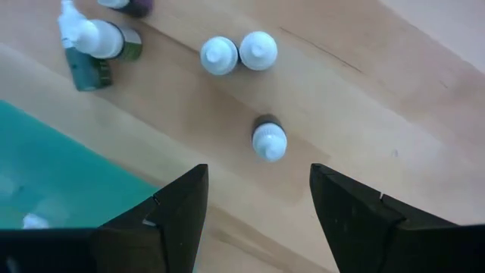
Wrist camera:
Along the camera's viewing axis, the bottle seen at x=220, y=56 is 107 millimetres out.
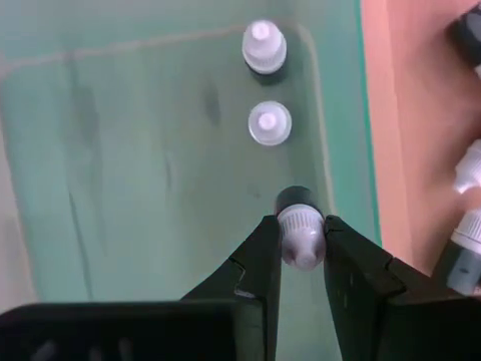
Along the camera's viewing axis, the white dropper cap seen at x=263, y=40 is 121 millimetres out.
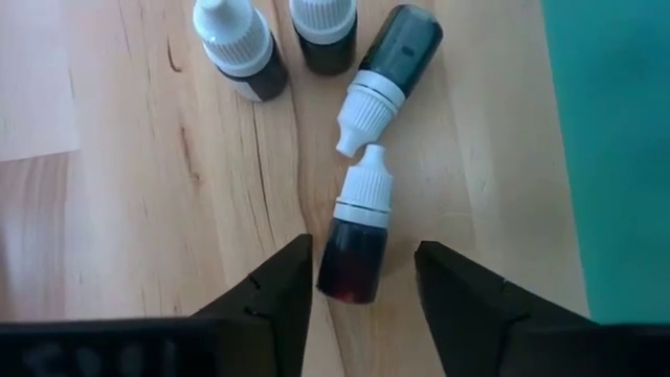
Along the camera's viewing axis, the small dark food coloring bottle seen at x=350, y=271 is 100 millimetres out.
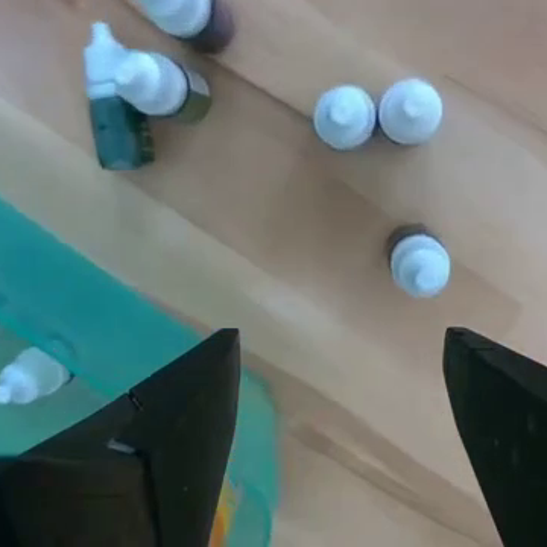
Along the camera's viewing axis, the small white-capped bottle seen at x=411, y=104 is 129 millimetres out.
